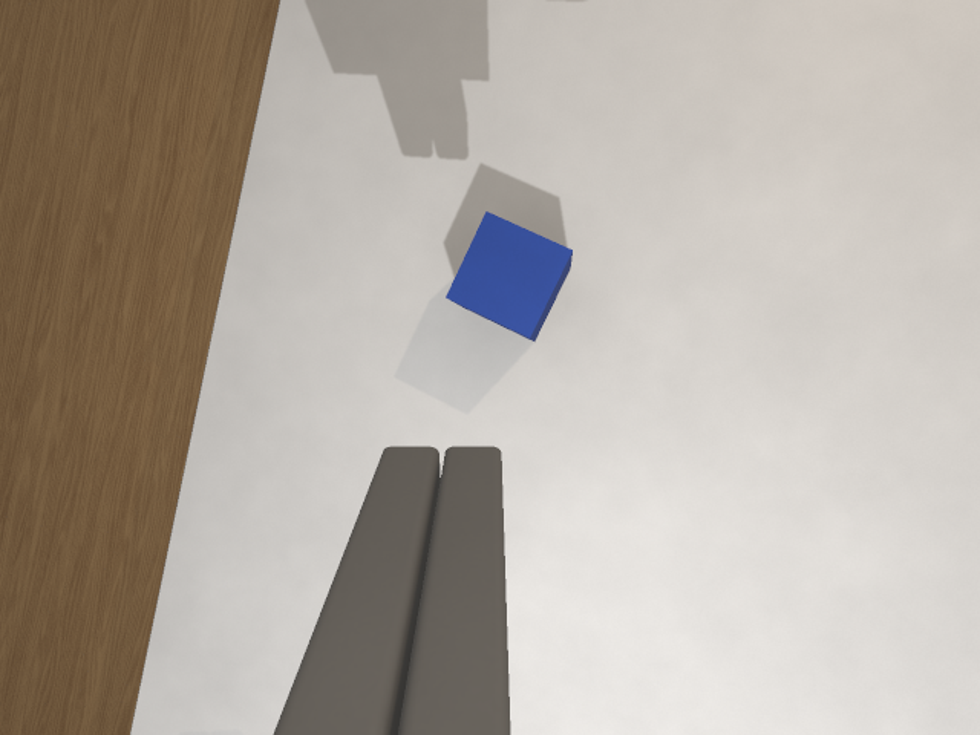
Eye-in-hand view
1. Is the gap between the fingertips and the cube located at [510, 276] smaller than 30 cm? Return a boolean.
True
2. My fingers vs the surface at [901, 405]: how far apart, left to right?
Right 19.3 cm
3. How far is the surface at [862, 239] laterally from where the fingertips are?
Right 17.7 cm
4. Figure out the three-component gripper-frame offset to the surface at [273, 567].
Left 10.8 cm, down 14.2 cm, forward 11.7 cm
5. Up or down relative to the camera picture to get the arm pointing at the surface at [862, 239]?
Up
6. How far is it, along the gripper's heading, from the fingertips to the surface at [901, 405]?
Roughly 11.2 cm
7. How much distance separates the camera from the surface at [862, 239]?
Roughly 21.6 cm
